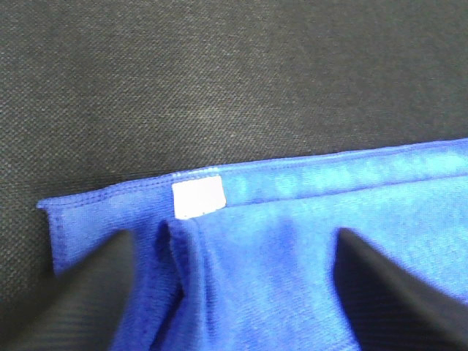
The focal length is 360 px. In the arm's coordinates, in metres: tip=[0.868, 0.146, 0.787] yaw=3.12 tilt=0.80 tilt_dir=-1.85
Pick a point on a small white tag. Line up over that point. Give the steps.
Small white tag: at (189, 197)
Spot straight below the gripper: (204, 269)
Error right in the image ≈ -0.009 m
Error up in the image ≈ 0.032 m
Image right, in the arm's axes = (cos(yaw), sin(yaw)) = (cos(3.12), sin(3.12)) = (-1.000, 0.022)
Image up, in the arm's axes = (-sin(yaw), cos(yaw)) = (-0.022, -1.000)
Move = error right × image right + error up × image up = -0.009 × (-1.000, 0.022) + 0.032 × (-0.022, -1.000) = (0.008, -0.032) m
New position = tip + move = (0.868, 0.146) + (0.008, -0.032) = (0.876, 0.114) m
Distance to move = √(0.008² + (-0.032)²) = 0.033 m
Already lined up (within 0.02 m)? 0.033 ≥ 0.02, so no
